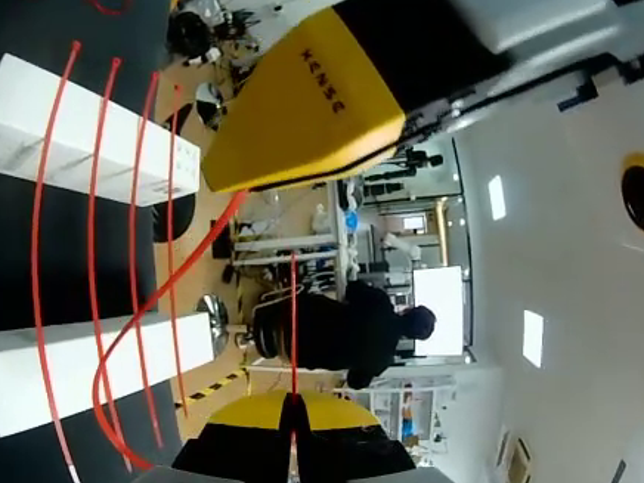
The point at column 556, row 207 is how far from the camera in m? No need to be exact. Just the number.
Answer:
2.3
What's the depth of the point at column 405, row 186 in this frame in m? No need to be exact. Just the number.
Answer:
5.7
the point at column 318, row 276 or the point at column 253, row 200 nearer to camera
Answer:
point at column 253, row 200
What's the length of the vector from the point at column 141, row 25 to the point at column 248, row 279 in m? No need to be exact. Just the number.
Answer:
1.9
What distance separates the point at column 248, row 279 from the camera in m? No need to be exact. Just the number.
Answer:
2.2
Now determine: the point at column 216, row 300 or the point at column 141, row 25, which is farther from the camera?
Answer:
point at column 216, row 300
